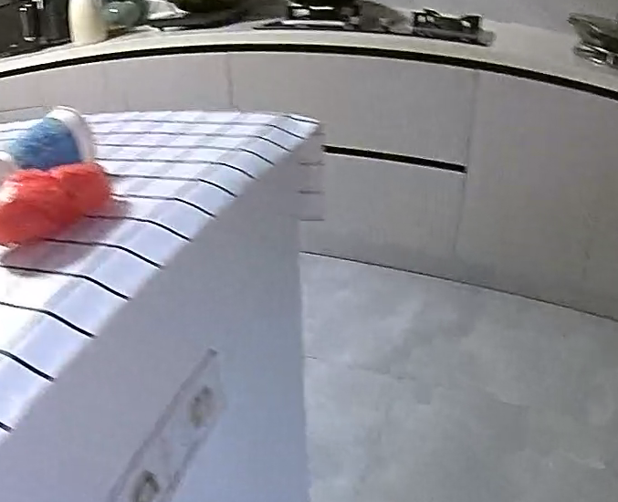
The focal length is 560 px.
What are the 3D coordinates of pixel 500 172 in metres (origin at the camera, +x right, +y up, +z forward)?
(0.527, 0.243, 1.511)

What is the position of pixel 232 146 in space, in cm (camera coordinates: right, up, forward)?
(-6.8, 9.7, 49.9)

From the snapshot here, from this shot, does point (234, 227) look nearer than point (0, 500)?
No

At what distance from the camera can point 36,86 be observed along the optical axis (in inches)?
74.61

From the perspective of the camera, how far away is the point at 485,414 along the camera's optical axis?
1261 mm

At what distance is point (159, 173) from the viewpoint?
1.476 feet

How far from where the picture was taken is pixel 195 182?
43.0 cm

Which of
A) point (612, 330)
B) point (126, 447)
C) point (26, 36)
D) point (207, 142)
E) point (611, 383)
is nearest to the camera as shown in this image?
point (126, 447)

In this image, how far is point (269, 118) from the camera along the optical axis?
0.566 metres

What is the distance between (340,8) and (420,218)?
2.427 feet

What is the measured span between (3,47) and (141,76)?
798mm

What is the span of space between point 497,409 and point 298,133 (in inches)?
39.29

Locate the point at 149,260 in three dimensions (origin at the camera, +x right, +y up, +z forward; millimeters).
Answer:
(-99, -3, 341)

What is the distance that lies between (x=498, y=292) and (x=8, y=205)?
158.9 centimetres

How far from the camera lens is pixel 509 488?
106.7 centimetres

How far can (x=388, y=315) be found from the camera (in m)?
1.609

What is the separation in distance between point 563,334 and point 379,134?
0.790m

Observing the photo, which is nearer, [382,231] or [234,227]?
[234,227]

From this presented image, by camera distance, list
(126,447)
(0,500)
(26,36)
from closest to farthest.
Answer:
(0,500), (126,447), (26,36)

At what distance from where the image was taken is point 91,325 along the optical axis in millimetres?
286

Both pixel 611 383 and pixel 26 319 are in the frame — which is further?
pixel 611 383

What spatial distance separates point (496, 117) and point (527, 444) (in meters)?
0.855

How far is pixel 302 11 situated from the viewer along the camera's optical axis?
5.663ft
